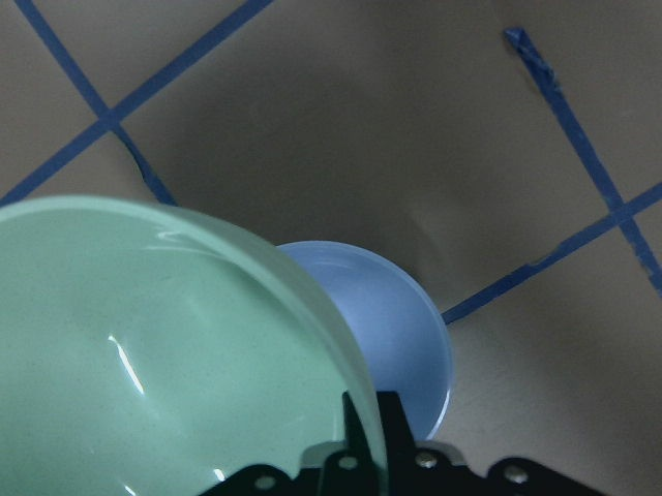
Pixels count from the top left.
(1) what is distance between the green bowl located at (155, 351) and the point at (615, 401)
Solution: My estimate is 0.303 m.
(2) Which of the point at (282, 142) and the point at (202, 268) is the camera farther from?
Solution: the point at (282, 142)
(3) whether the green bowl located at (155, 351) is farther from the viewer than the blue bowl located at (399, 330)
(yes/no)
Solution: No.
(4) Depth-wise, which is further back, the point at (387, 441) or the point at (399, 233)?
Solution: I'd go with the point at (399, 233).
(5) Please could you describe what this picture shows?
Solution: A pale green bowl is close to the camera, partly covering a blue bowl on a greyish-brown surface marked with blue lines, with black gripper parts at the bottom edge.
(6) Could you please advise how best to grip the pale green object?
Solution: Gently, by its rim
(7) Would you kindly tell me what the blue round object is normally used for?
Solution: It is a bowl, normally used for holding or serving food.
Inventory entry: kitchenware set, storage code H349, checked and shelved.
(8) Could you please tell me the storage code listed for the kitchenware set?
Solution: H349
